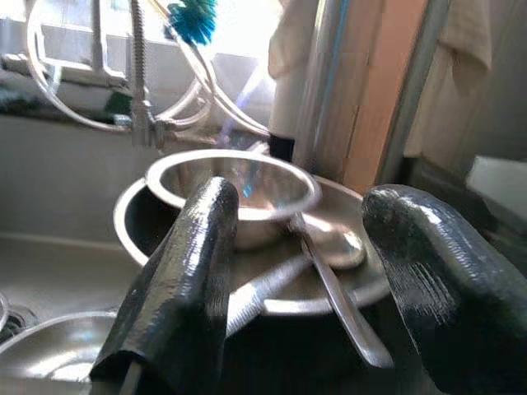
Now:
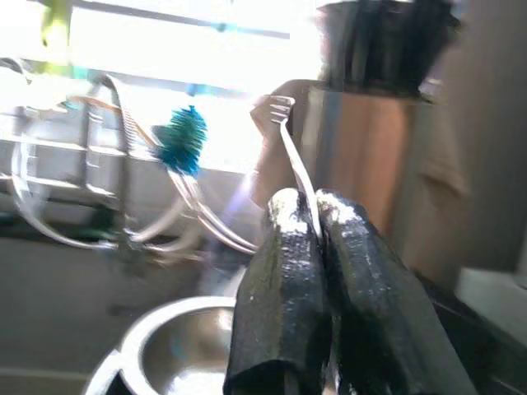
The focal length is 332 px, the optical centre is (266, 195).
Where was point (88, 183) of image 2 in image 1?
[104, 65]
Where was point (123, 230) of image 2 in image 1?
[142, 102]
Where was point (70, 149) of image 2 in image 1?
[82, 31]
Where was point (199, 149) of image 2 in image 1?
[214, 16]
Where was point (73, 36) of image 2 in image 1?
out of view
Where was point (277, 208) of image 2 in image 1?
moved
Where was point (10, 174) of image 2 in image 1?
[28, 54]
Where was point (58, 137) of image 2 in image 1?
[69, 17]
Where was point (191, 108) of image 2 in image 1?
out of view
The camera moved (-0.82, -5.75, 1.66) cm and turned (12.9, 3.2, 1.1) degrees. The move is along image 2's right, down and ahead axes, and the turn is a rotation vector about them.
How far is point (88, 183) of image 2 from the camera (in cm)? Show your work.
In image 1: (104, 65)
Lens distortion: small
Without the rotation = (104, 65) rotated by (-12.9, -3.2, -1.1) degrees = (89, 146)
Disparity in y = 146 - 183 = -37 px
Pixels from centre = 146 - 195 = -49 px
Depth = (focal length * move down - pixels from centre * move ahead) / disparity = (332 * (-5.75) - (-49) * 1.66) / (-37) = (-1909 - (-81.34)) / (-37) = -1827.66 / (-37) = 49.4 cm
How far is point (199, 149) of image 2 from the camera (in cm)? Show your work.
In image 1: (214, 16)
Lens distortion: small
Without the rotation = (214, 16) rotated by (-12.9, -3.2, -1.1) degrees = (198, 103)
Disparity in y = 103 - 149 = -46 px
Pixels from centre = 103 - 195 = -92 px
Depth = (focal length * move down - pixels from centre * move ahead) / disparity = (332 * (-5.75) - (-92) * 1.66) / (-46) = (-1909 - (-152.72)) / (-46) = -1756.28 / (-46) = 38.2 cm
